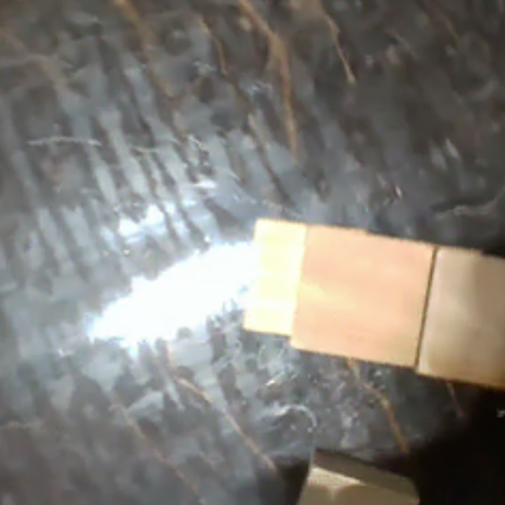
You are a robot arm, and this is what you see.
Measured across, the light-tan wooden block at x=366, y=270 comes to 2.9 cm.
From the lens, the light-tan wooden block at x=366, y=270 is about 22.5 cm away.
